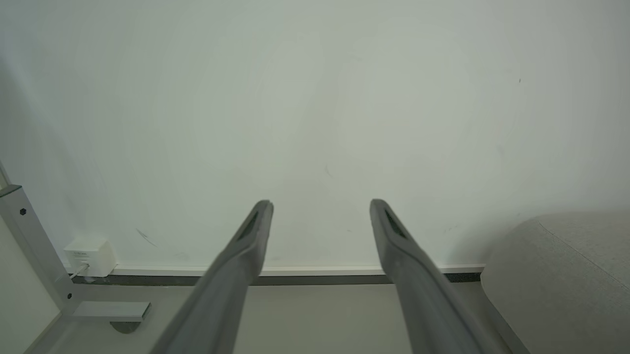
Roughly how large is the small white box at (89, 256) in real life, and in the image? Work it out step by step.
Physical span ≈ 10.8 cm
Edges: (89, 236), (90, 277)
Span in pixels = √((90 − 89)² + (277 − 236)²) = 41 px
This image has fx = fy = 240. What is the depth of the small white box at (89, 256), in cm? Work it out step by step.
Distance from the camera = focal length × physical span / span in pixels = 240 × 10.8 / 41 = 63.2 cm
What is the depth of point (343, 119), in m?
0.518
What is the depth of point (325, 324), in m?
0.615
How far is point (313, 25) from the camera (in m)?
0.439
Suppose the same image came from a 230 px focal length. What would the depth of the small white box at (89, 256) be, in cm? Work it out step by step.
Distance from the camera = focal length × physical span / span in pixels = 230 × 10.8 / 41 = 60.6 cm
